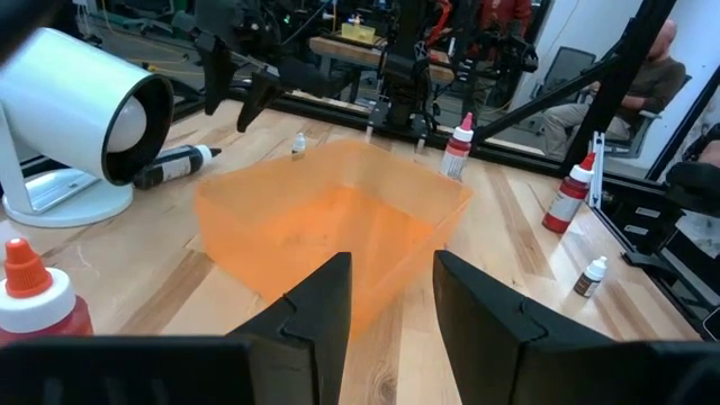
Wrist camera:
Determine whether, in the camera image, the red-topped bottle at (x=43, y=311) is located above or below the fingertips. below
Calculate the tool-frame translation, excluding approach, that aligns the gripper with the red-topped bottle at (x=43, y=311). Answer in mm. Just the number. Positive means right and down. -147, 40
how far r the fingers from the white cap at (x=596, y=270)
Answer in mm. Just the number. 382
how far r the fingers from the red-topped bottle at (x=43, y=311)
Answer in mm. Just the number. 156
